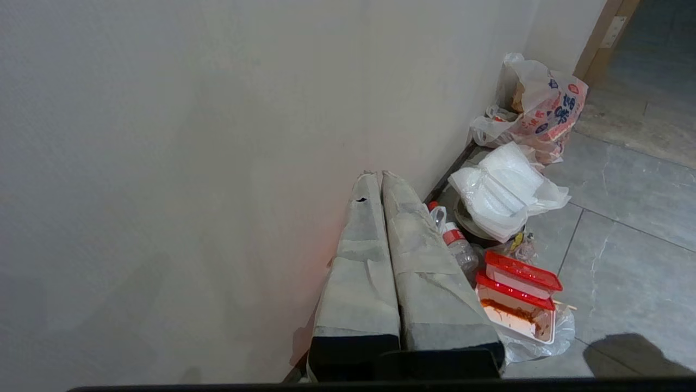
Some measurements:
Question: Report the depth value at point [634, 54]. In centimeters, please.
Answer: ~163.6 cm.

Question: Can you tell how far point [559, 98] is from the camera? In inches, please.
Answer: ~40.0 in.

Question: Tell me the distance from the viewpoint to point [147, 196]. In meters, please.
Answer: ~0.275 m.

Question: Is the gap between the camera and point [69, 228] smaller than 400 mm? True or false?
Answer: True.

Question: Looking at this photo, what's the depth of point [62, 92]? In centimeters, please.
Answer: ~20.2 cm.

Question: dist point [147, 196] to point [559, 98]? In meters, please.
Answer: ~1.108 m.

